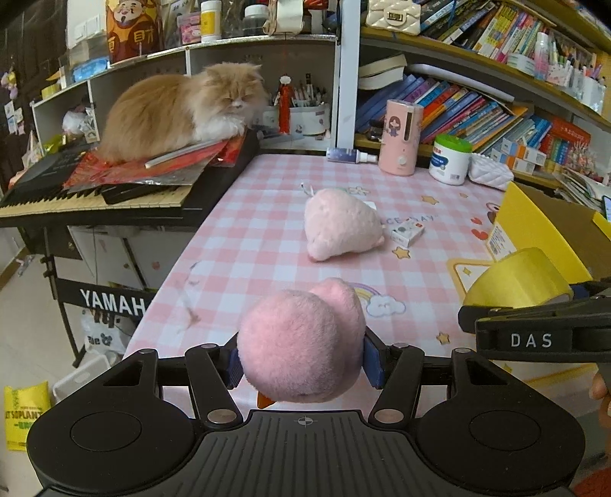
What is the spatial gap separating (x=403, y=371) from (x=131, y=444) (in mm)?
78

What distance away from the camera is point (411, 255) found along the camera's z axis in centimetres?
37.1

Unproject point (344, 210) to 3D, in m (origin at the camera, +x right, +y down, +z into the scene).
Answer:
(0.041, -0.059, 0.308)

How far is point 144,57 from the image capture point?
1.793 feet

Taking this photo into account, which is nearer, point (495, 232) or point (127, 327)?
point (495, 232)

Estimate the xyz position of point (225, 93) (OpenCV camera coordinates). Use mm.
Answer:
(-166, -346, 488)

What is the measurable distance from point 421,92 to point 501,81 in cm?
29.2

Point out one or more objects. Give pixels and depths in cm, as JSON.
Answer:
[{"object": "pink plush toy", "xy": [301, 340], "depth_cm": 10.3}, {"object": "tape roll", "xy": [515, 279], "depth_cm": 14.7}, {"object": "pink checked table", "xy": [244, 245], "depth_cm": 37.9}]

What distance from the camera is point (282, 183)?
1.735 ft

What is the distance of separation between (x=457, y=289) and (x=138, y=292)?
86.5 centimetres

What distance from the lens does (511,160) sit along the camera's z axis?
0.609 metres

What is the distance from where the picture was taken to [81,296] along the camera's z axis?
81.9cm

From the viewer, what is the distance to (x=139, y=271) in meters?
1.085

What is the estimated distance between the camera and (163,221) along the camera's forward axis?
46.2cm

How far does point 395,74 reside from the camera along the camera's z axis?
1.790ft

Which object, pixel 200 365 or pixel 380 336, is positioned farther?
pixel 380 336

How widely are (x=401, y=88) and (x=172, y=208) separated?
0.606 m

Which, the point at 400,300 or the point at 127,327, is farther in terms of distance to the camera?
the point at 127,327
